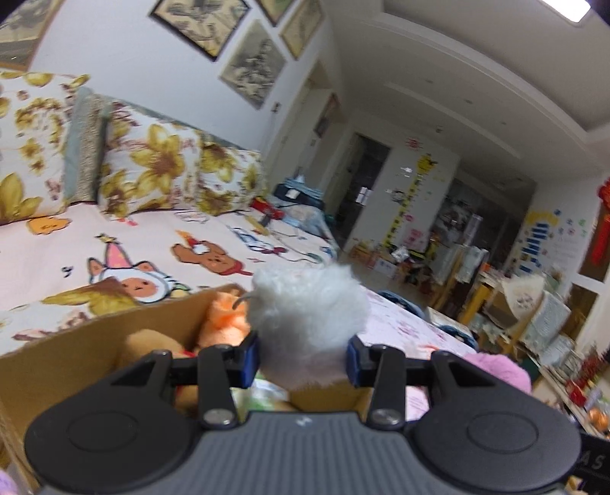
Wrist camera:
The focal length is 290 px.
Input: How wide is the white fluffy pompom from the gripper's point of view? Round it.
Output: Approx. 5 cm
